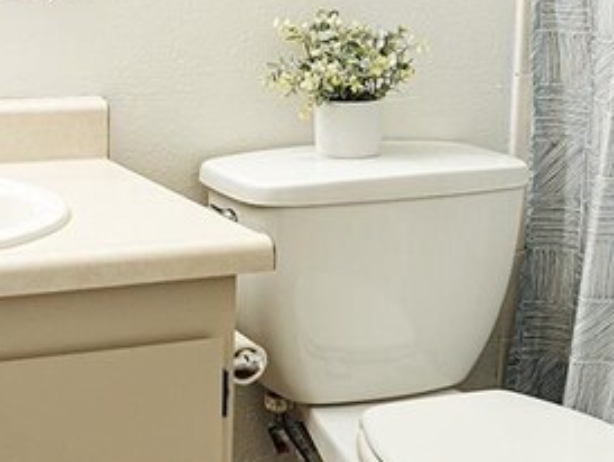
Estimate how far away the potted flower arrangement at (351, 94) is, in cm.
243.6
